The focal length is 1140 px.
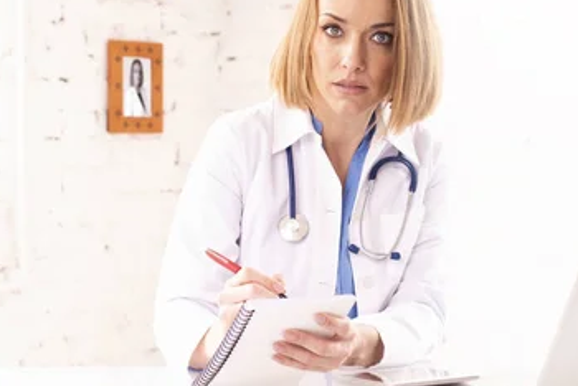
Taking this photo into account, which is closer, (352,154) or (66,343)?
(352,154)

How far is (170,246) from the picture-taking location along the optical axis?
2.15m

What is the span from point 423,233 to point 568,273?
133cm

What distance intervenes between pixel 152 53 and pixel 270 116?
1609 millimetres

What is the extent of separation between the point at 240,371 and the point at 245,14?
249 cm

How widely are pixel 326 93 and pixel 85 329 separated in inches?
70.8

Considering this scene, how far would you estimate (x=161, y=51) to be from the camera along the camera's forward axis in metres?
3.85

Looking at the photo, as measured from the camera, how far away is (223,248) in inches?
84.9

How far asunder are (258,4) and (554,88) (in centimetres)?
113

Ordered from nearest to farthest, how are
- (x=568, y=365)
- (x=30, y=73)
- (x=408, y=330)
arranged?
(x=568, y=365)
(x=408, y=330)
(x=30, y=73)

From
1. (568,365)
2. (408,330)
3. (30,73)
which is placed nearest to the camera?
(568,365)

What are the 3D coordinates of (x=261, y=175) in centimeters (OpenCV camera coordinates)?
(-5, -3, 221)

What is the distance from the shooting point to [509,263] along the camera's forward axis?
11.6 feet

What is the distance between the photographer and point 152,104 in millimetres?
3833

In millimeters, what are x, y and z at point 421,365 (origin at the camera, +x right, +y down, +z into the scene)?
(226, 293, 1945)

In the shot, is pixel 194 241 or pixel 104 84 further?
pixel 104 84

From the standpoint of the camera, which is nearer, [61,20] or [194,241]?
[194,241]

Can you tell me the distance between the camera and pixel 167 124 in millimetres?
3917

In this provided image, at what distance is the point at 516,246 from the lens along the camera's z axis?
3.53m

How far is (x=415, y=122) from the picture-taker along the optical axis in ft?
7.43

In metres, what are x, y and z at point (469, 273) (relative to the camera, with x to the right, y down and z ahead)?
(0.57, 0.25, 3.59)

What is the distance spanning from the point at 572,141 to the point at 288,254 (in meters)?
1.52

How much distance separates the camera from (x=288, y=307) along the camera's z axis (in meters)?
1.60
